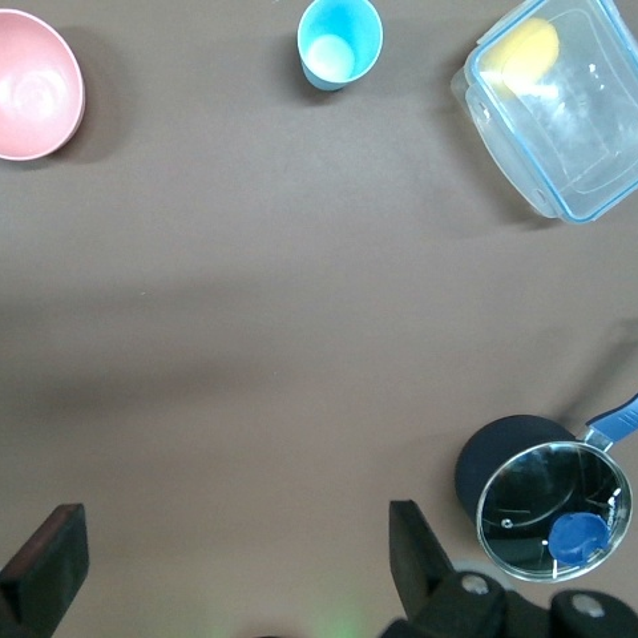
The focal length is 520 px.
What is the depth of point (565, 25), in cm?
49.2
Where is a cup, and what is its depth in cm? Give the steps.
Location: (340, 32)
Edges: (298, 45), (380, 45)
Span in pixels = 380 − 298 = 82 px
Real span ≈ 8.3 cm
Depth = focal length × real span ÷ span in pixels = 520 × 8.3 ÷ 82 = 52.6 cm
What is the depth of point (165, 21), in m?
0.528
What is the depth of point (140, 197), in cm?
56.6
